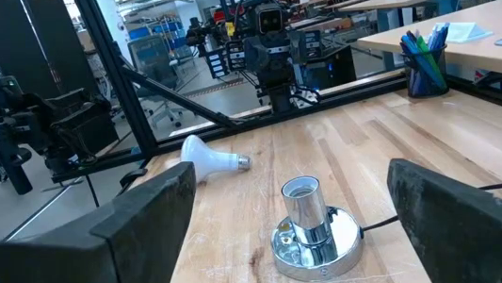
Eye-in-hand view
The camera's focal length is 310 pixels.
Q1. How far must the end effector move forward until its tips are level with the bulb?
A1. 392 millimetres.

